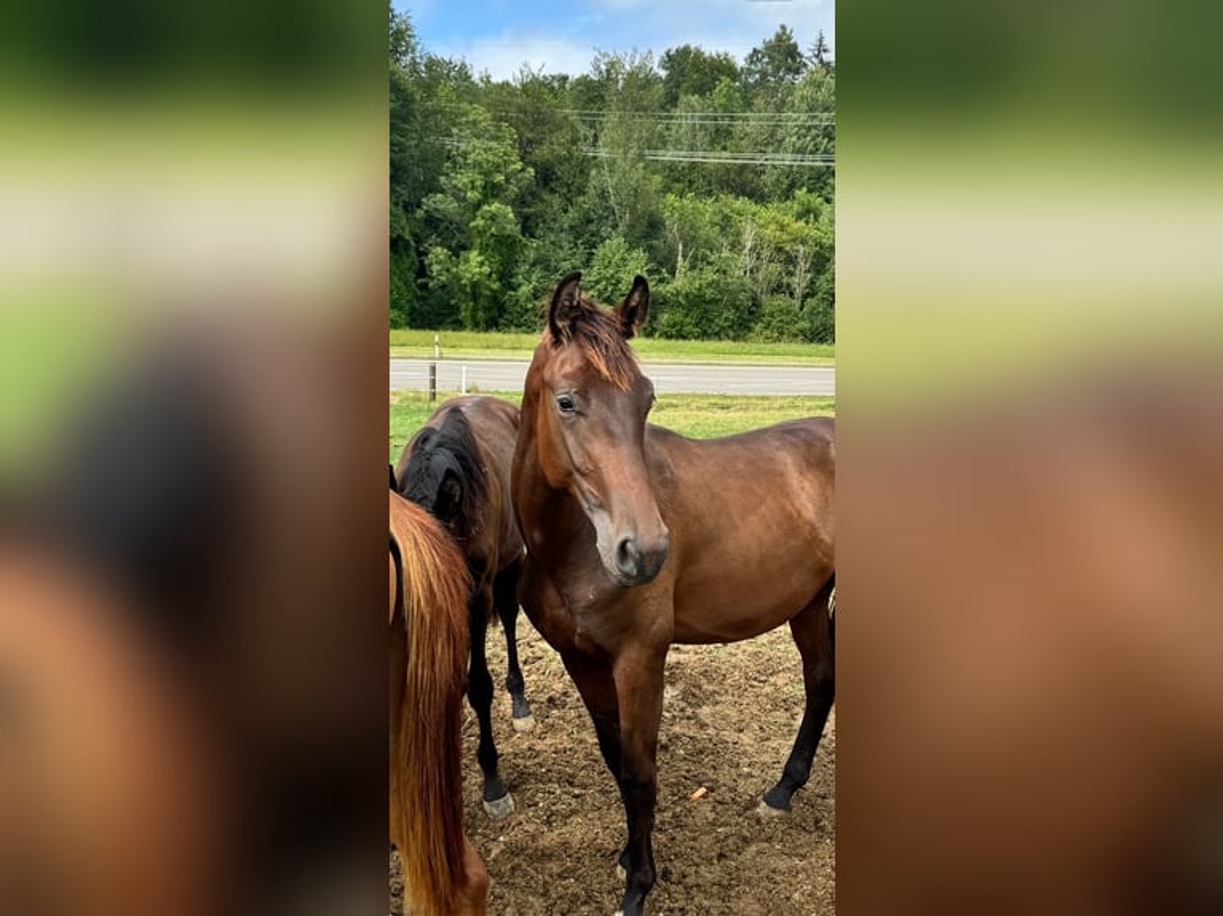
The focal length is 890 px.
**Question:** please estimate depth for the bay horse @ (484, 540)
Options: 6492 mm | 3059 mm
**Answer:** 3059 mm

